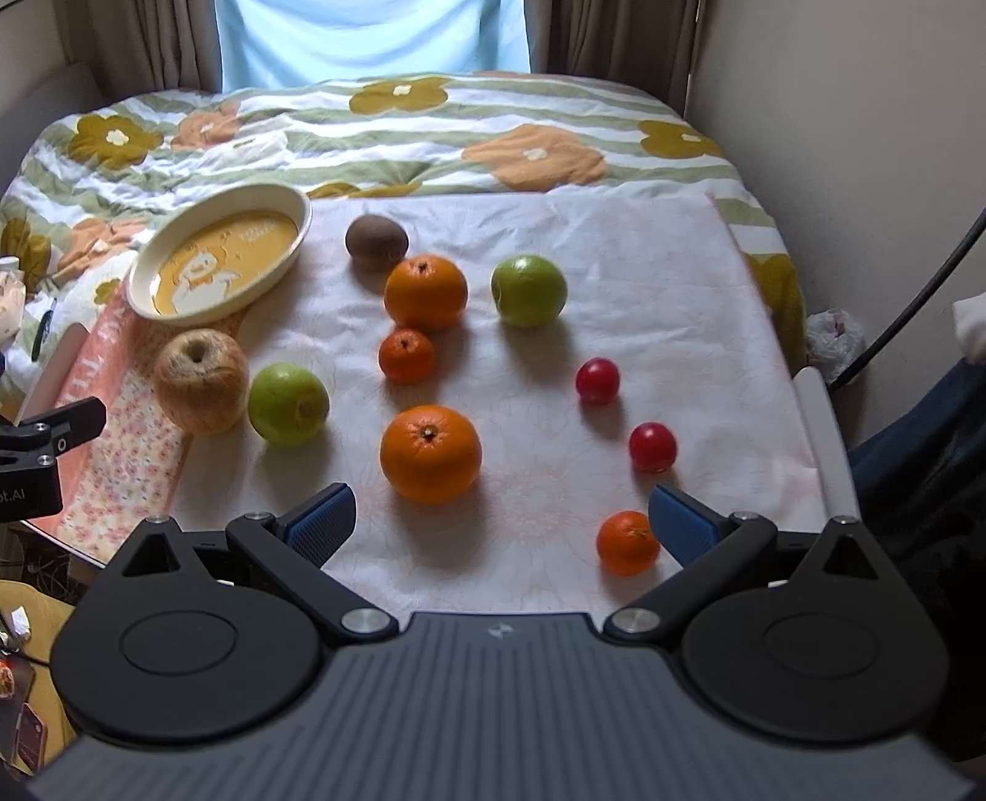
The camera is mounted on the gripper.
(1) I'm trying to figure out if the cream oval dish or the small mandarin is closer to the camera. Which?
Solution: The small mandarin
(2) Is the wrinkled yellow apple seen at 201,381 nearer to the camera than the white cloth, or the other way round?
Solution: The wrinkled yellow apple
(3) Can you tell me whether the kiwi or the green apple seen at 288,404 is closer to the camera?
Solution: The green apple
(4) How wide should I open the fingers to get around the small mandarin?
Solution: About 40 millimetres
